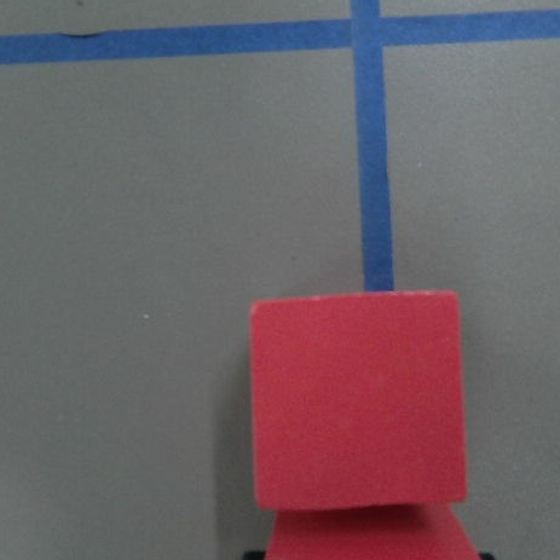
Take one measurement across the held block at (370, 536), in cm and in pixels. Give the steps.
Actual size ≈ 4.9 cm
Edge pixels: (272, 536), (466, 536)
Size in the image = 466 − 272 = 194 px
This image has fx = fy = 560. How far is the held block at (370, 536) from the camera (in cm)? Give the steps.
Distance = focal length × actual size ÷ size in the image = 560 × 4.9 ÷ 194 = 14.1 cm
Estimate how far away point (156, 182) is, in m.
0.18
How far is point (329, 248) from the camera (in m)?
0.18
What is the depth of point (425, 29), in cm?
18.8
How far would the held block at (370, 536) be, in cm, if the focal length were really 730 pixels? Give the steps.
Distance = focal length × actual size ÷ size in the image = 730 × 4.9 ÷ 194 = 18.4 cm
